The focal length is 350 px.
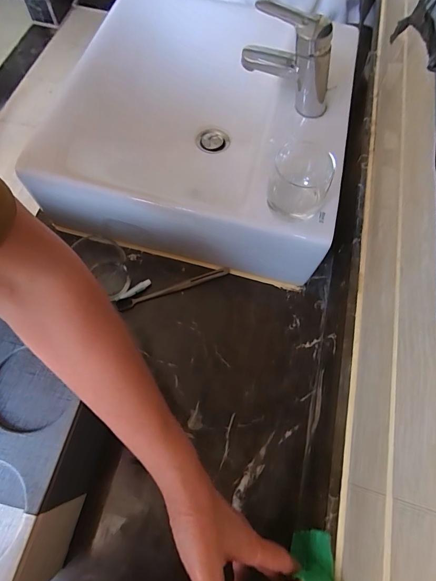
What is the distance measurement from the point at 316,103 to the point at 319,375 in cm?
41.4

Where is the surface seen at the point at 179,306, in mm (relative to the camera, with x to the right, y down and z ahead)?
(-59, 25, 531)

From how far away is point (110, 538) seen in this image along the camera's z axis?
0.41 meters

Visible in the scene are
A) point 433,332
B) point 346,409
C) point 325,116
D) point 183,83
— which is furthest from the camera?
point 183,83

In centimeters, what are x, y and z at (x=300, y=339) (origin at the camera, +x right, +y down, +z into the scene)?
(12.5, 7.4, 52.2)

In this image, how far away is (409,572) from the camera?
0.753 feet

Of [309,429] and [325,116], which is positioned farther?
[325,116]

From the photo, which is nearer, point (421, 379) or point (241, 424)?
point (421, 379)

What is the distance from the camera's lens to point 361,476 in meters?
0.34

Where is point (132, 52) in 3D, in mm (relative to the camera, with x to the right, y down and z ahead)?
(-204, -571, 827)

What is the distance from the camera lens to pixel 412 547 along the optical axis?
0.765 ft

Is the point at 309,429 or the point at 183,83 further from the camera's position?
the point at 183,83

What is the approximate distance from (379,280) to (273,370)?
19.1 centimetres

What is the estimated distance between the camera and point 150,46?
0.78 metres

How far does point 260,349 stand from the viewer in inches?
20.19

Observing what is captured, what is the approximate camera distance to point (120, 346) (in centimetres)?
30.1

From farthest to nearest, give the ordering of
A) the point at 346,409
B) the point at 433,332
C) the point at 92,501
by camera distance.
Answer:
1. the point at 92,501
2. the point at 346,409
3. the point at 433,332

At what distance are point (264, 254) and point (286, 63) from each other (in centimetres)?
26.6

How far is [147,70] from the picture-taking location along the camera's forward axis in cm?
85.0

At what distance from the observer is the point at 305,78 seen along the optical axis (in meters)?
0.48

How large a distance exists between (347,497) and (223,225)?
1.103ft

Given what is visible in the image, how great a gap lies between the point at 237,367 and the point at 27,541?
29.6 centimetres

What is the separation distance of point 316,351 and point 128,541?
341 millimetres
